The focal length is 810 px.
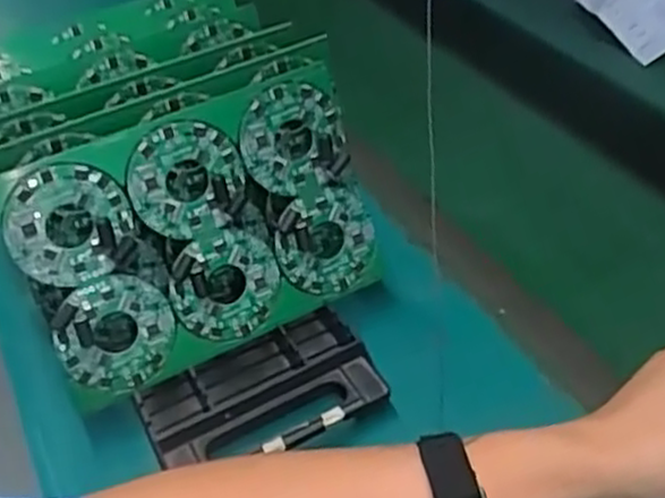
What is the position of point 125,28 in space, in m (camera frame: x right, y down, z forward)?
(-0.151, -0.160, 0.591)

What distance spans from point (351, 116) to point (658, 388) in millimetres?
472

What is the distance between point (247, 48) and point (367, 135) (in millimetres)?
287

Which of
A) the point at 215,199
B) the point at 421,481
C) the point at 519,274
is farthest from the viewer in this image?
the point at 519,274

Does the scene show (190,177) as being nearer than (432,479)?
No

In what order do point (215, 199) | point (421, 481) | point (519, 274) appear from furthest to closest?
point (519, 274) → point (215, 199) → point (421, 481)

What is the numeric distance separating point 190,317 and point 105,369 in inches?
2.26

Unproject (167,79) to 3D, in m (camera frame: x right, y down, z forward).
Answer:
(-0.101, -0.104, 0.497)

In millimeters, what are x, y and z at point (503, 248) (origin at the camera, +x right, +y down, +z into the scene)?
(129, 0, 607)

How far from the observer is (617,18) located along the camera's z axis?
839 mm

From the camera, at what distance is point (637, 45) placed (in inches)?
32.14

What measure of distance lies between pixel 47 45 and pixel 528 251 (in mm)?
380

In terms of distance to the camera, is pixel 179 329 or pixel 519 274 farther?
pixel 519 274

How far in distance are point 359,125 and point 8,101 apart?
0.368m

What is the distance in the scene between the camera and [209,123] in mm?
479

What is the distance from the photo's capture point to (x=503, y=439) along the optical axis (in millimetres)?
407

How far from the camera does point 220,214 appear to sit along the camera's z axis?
48.8 cm

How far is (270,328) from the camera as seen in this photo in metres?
0.517

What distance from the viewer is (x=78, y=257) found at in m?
0.460

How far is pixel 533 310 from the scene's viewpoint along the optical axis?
0.565 meters

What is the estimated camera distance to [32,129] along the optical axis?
0.464 meters

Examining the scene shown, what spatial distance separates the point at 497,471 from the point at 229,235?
0.692 ft
